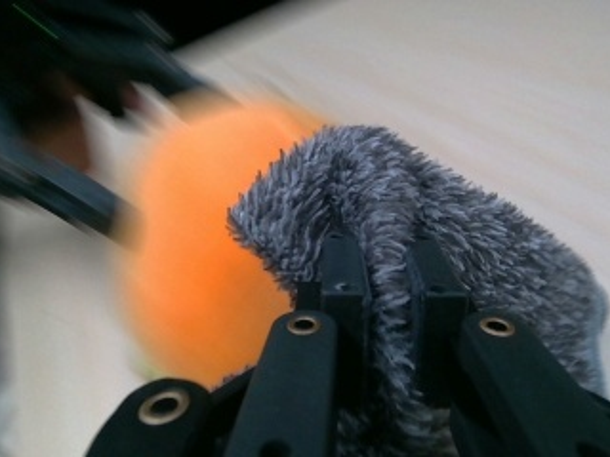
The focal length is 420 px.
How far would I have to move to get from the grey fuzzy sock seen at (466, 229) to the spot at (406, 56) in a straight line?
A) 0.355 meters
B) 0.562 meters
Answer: A
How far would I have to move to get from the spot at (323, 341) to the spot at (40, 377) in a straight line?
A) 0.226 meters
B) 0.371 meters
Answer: A
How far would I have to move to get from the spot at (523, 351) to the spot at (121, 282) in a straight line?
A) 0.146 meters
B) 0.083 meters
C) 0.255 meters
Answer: C
